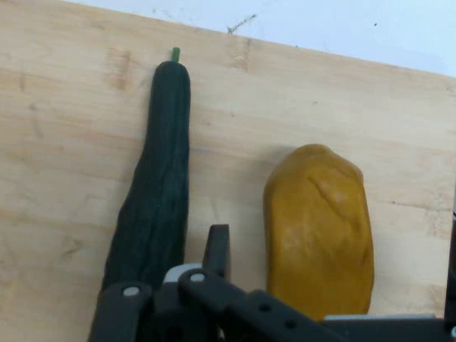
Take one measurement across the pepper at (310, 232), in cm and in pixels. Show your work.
Actual span ≈ 4.5 cm
Opposite edges: (266, 234), (371, 230)
Span in pixels = √((371 - 266)² + (234 - 230)²) = 105 px
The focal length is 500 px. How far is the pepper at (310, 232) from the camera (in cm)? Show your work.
Distance = focal length × actual span / span in pixels = 500 × 4.5 / 105 = 21.4 cm
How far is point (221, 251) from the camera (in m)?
0.159
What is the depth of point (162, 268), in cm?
22.4
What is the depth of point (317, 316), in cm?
20.8
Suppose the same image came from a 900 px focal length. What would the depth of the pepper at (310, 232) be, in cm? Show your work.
Distance = focal length × actual span / span in pixels = 900 × 4.5 / 105 = 38.6 cm
